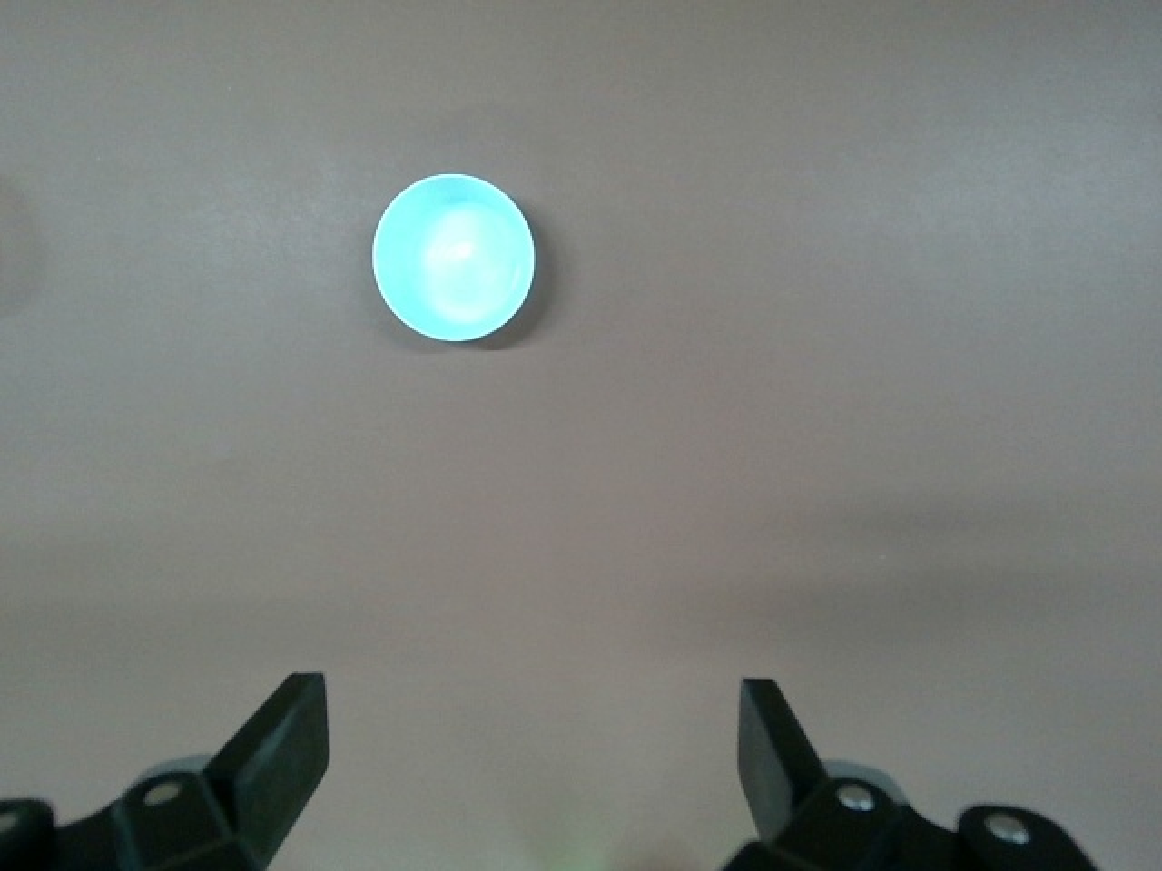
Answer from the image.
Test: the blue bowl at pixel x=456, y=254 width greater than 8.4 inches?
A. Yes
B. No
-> B
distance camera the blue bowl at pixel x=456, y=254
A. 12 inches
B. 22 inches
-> B
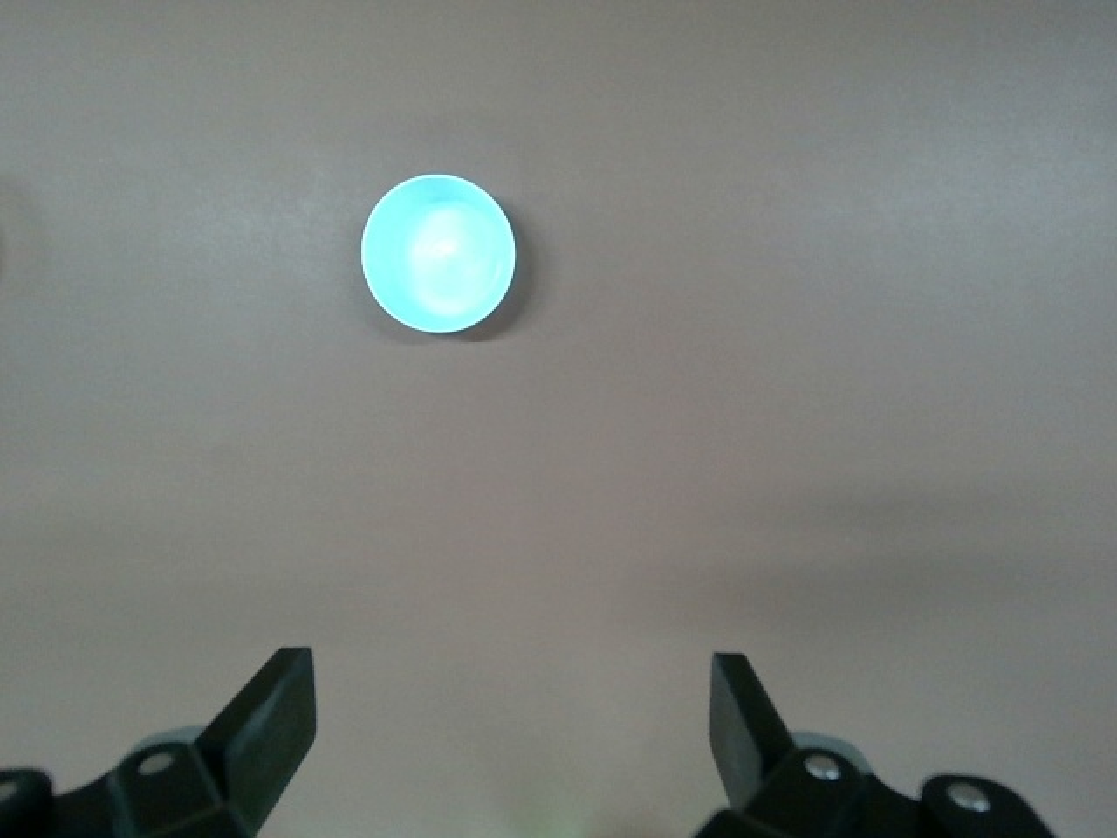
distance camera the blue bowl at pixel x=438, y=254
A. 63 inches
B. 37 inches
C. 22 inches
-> C
